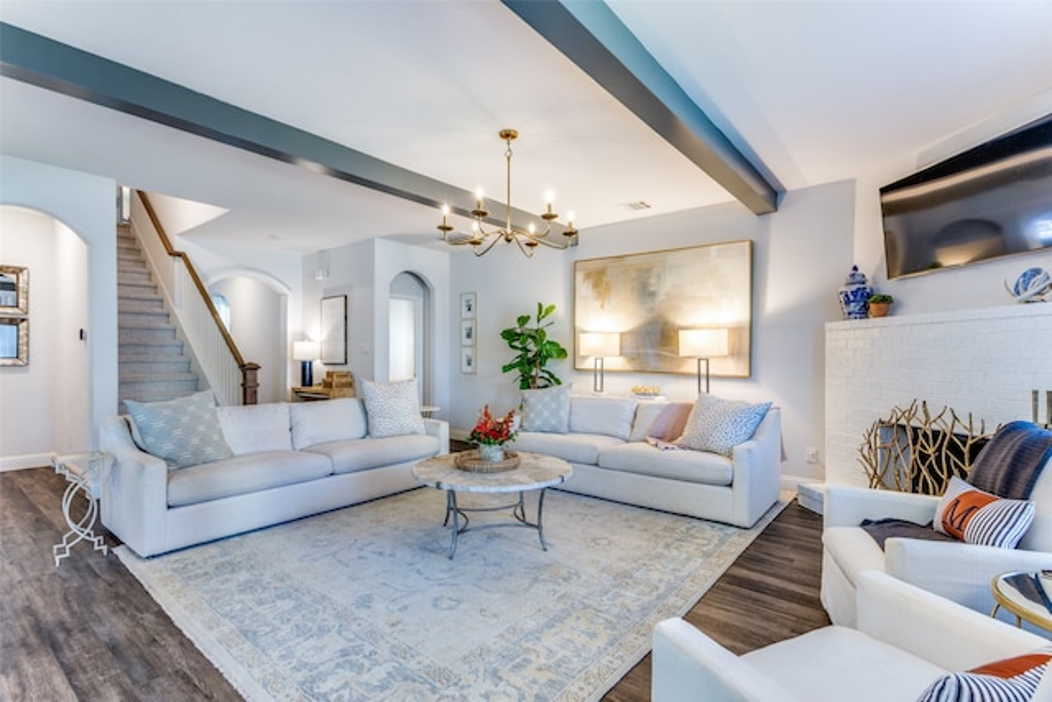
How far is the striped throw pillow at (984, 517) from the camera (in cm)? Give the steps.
Endpoints: (938, 504), (1026, 532)
Actual size ≈ 33.6 cm
Size in the image = sqrt((1026 - 938)^2 + (532 - 504)^2) = 92 px
Focal length ≈ 490 px
Depth = focal length * actual size / size in the image = 490 * 33.6 / 92 = 179.0 cm
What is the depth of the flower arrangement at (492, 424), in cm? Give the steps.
Endpoints: (470, 431), (518, 431)
Actual size ≈ 31.2 cm
Size in the image = 518 - 470 = 48 px
Depth = focal length * actual size / size in the image = 490 * 31.2 / 48 = 318.5 cm
